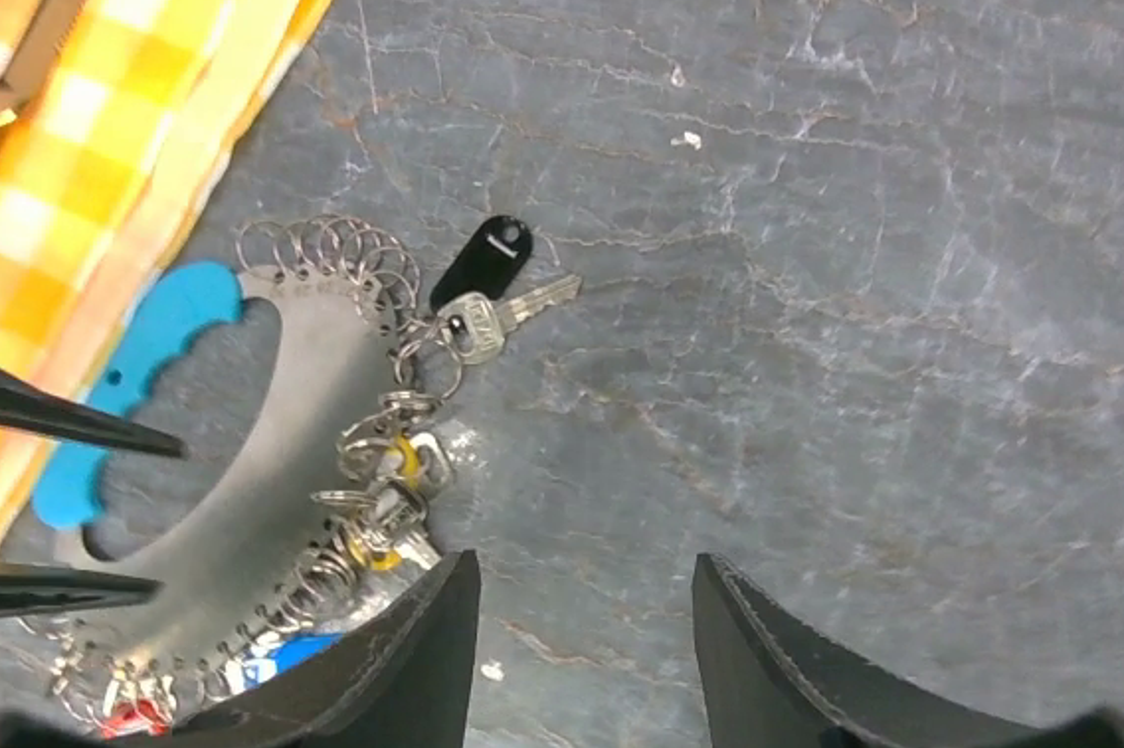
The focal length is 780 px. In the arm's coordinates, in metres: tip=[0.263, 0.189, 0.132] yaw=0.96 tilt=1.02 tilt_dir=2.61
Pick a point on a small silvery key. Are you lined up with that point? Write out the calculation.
Small silvery key: at (477, 321)
Going straight down, the gripper lands at: (630, 574)
Gap right in the image ≈ -0.054 m
Gap up in the image ≈ 0.091 m
Image right, in the arm's axes = (cos(yaw), sin(yaw)) = (cos(0.96), sin(0.96)) = (0.574, 0.819)
Image up, in the arm's axes = (-sin(yaw), cos(yaw)) = (-0.819, 0.574)
Move = gap right × image right + gap up × image up = -0.054 × (0.574, 0.819) + 0.091 × (-0.819, 0.574) = (-0.106, 0.008) m
New position = tip + move = (0.263, 0.189) + (-0.106, 0.008) = (0.157, 0.197) m
Length of the move = √((-0.106)² + 0.008²) = 0.106 m
Lined up (within 0.02 m)? 0.106 ≥ 0.02, so no
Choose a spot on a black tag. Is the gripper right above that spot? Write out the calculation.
Black tag: at (495, 252)
Going straight down, the gripper lands at: (630, 574)
Gap right in the image ≈ -0.048 m
Gap up in the image ≈ 0.117 m
Image right, in the arm's axes = (cos(yaw), sin(yaw)) = (cos(0.96), sin(0.96)) = (0.574, 0.819)
Image up, in the arm's axes = (-sin(yaw), cos(yaw)) = (-0.819, 0.574)
Move = gap right × image right + gap up × image up = -0.048 × (0.574, 0.819) + 0.117 × (-0.819, 0.574) = (-0.123, 0.028) m
New position = tip + move = (0.263, 0.189) + (-0.123, 0.028) = (0.140, 0.217) m
Length of the move = √((-0.123)² + 0.028²) = 0.126 m
Lined up (within 0.02 m)? 0.126 ≥ 0.02, so no
